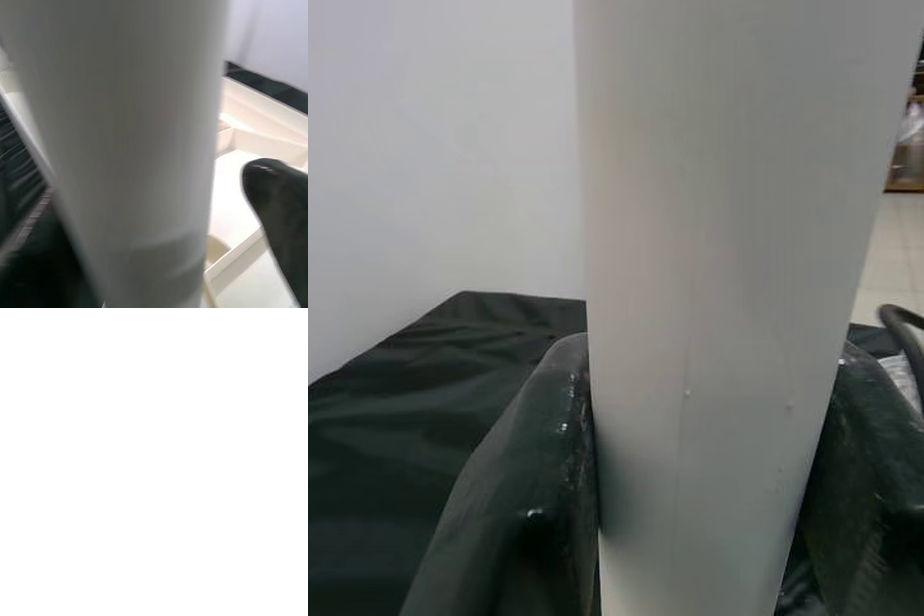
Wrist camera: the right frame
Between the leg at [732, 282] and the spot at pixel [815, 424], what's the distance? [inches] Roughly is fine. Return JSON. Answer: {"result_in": 1}
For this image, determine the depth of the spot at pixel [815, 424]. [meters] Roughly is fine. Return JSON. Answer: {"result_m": 0.06}
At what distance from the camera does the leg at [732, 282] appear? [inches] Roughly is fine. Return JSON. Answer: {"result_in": 2}
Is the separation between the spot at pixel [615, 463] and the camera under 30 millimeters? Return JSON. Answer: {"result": false}
